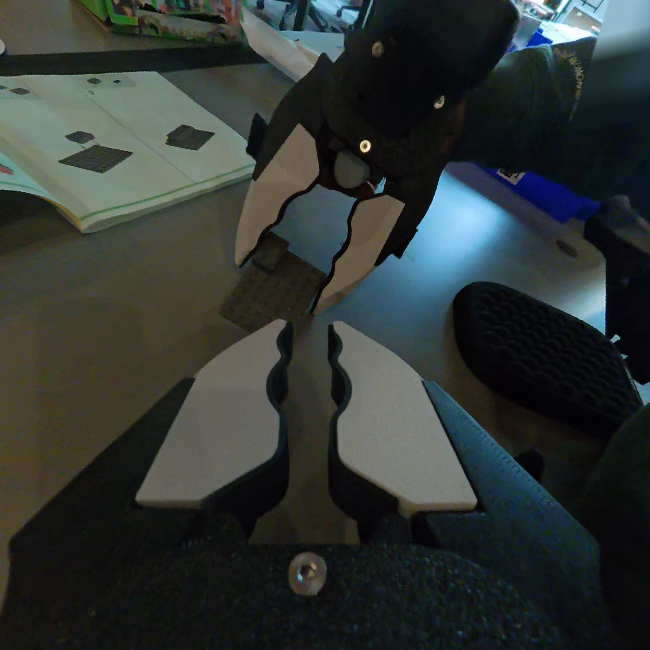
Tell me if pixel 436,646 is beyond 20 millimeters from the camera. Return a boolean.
true
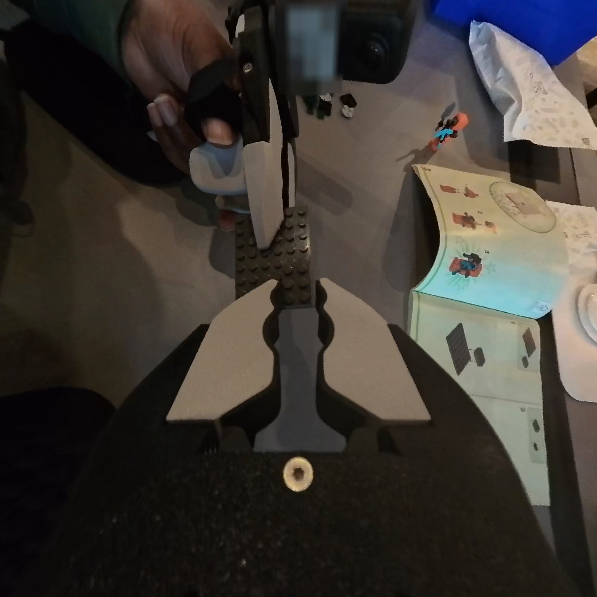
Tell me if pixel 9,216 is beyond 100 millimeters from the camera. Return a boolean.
true
